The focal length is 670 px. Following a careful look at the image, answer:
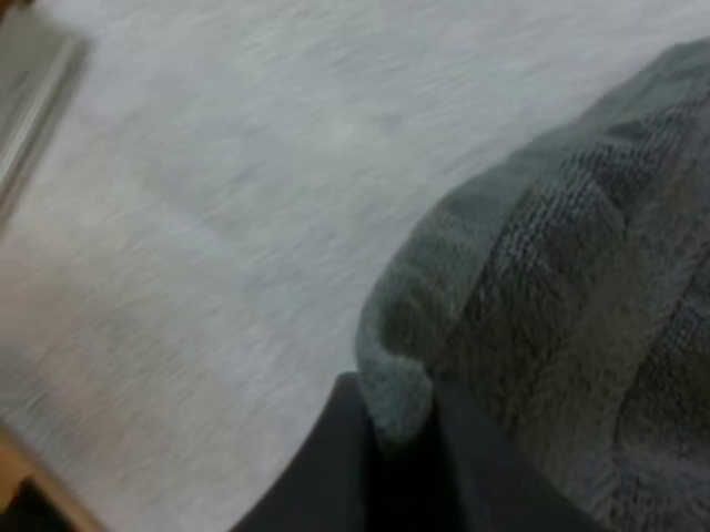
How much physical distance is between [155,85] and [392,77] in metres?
0.16

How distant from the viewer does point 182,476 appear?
37.5 cm

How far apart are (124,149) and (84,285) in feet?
0.30

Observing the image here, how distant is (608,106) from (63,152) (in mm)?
347

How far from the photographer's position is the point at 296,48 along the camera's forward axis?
40.5 cm

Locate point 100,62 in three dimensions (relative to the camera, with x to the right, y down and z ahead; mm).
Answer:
(-177, -144, 459)

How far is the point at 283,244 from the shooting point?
388 millimetres

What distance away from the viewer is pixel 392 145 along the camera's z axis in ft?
1.22

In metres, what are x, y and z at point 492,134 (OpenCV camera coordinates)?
(0.067, -0.073, 0.350)

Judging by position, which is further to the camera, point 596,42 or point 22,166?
point 22,166

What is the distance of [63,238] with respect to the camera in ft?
1.46

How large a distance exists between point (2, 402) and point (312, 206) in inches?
9.44

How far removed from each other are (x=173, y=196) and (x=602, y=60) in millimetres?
257

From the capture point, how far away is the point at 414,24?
1.241 ft

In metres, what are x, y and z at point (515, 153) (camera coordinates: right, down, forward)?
(0.077, -0.062, 0.342)

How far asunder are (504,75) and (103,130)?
263 millimetres

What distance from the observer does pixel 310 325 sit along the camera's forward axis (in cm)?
37.0

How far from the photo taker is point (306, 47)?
403 millimetres

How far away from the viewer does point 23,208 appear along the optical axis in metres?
0.46

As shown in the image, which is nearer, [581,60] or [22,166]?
[581,60]
